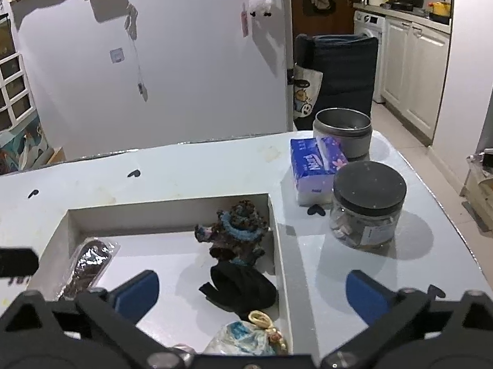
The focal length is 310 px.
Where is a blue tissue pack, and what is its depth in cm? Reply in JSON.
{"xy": [313, 170], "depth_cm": 43.4}
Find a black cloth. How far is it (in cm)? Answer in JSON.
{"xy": [240, 289], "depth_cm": 31.2}
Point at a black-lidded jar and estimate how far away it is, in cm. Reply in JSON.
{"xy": [367, 190], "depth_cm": 36.0}
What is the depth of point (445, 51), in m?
1.443
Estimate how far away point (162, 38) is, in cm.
101.9
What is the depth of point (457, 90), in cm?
141.0
